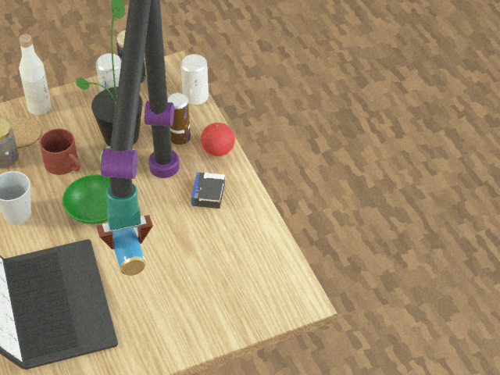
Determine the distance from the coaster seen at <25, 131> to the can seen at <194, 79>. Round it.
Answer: 45 centimeters.
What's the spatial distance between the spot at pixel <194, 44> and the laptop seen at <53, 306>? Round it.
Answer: 215 centimeters.
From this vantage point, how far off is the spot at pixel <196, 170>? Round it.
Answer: 268 centimeters.
